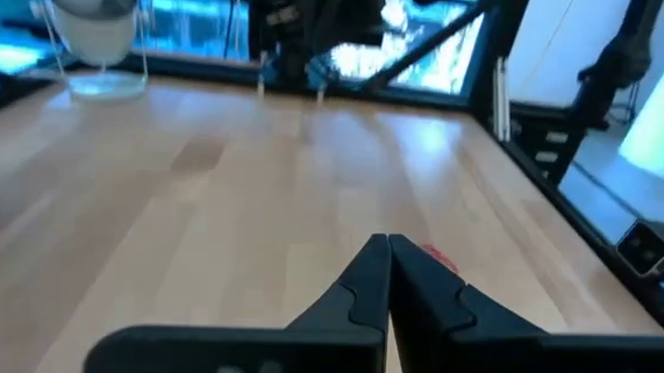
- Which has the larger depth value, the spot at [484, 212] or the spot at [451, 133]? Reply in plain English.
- Probably the spot at [451, 133].
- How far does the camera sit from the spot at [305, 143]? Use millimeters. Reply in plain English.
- Close to 524 millimetres.
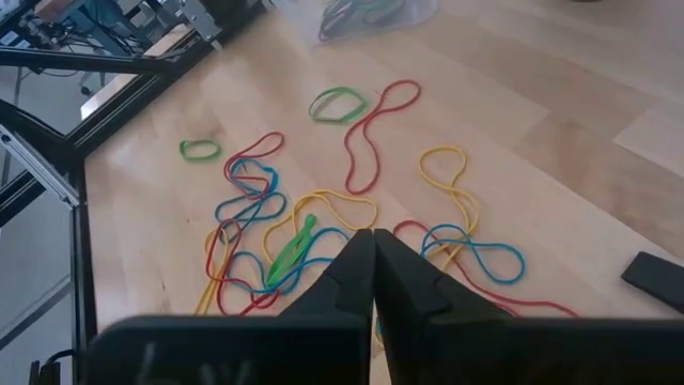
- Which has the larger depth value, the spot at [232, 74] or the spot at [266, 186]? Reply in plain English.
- Probably the spot at [232, 74].
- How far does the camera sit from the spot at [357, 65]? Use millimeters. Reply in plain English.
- Close to 405 millimetres.
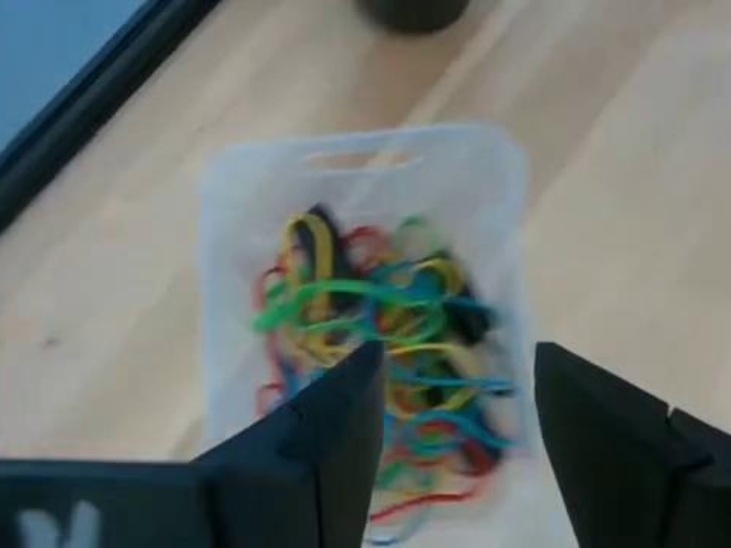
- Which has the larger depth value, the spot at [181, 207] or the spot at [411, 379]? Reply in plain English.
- Probably the spot at [181, 207].
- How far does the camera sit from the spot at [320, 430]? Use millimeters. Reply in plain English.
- Close to 67 millimetres.
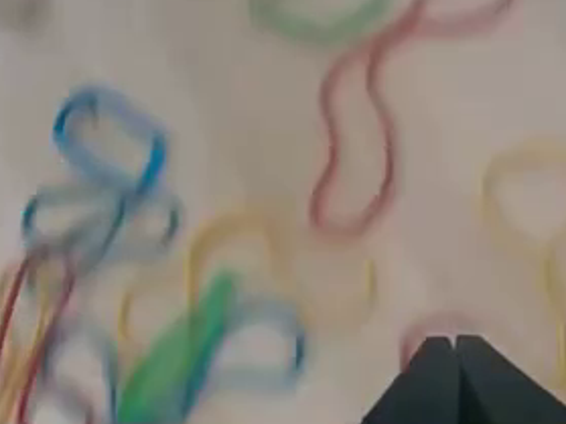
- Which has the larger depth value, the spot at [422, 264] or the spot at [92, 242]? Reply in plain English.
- Probably the spot at [92, 242].
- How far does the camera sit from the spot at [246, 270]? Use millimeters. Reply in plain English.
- Close to 273 millimetres.
